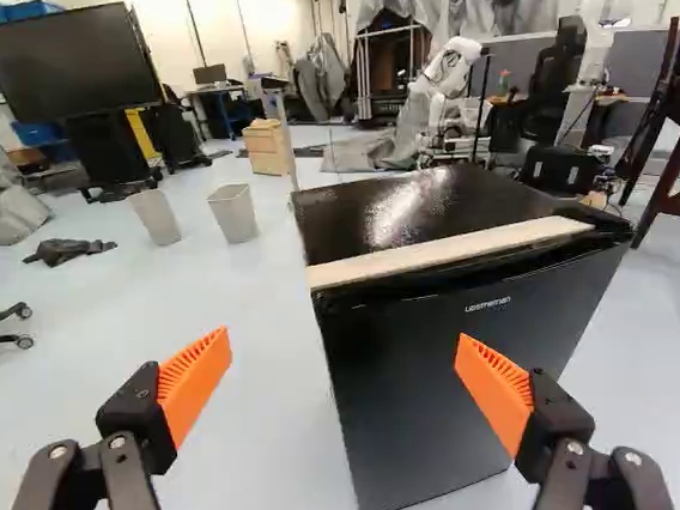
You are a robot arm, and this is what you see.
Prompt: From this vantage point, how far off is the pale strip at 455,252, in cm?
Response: 39.5 cm.

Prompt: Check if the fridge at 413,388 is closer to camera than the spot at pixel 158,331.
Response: Yep.

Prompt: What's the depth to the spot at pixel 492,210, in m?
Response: 0.494 m.

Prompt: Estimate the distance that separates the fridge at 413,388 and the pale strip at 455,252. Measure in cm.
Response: 23.6 cm.

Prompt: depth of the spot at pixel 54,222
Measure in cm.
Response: 321.1 cm.

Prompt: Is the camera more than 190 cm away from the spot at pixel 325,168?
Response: Yep.

